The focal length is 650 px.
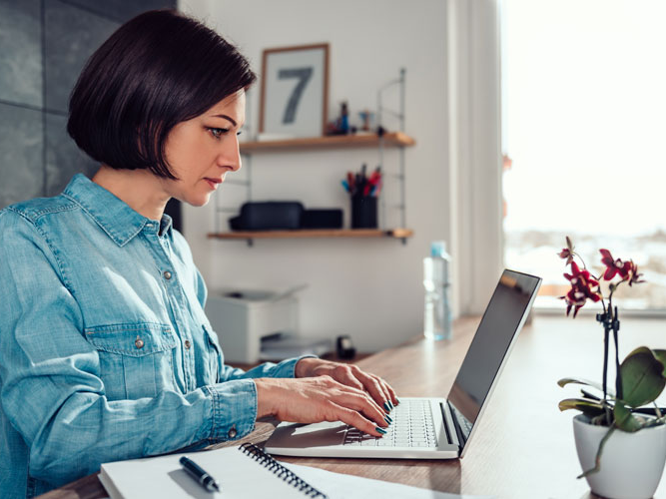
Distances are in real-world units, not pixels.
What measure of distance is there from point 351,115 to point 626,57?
95cm

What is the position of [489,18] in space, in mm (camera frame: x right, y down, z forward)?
(559, -824, 2321)

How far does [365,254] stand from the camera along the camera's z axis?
92.4 inches

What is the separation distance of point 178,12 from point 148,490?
682 millimetres

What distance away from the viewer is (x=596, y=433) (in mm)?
686

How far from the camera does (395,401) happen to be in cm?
109

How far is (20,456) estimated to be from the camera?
891mm

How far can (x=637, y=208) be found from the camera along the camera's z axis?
2178 millimetres

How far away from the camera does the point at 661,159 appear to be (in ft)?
7.07

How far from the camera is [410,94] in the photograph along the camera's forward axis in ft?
7.45

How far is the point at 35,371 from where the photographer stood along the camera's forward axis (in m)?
0.74

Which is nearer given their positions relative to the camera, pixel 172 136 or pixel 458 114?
pixel 172 136

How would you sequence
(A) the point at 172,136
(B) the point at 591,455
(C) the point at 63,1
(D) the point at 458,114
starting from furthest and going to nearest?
(D) the point at 458,114 → (C) the point at 63,1 → (A) the point at 172,136 → (B) the point at 591,455

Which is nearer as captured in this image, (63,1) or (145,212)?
(145,212)

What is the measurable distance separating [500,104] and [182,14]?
1.59 m

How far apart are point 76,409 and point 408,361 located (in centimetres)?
97

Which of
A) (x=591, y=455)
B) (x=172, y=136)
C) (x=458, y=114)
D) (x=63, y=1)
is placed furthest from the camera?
(x=458, y=114)

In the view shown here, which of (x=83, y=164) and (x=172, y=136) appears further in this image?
(x=83, y=164)

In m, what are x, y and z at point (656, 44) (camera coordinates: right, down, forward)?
(1.07, -0.68, 2.15)

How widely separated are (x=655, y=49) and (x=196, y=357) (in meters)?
1.88

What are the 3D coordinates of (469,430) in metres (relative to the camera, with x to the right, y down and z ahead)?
(0.18, 0.24, 0.85)

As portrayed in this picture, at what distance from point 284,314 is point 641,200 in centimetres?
128

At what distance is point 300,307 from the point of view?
243 cm
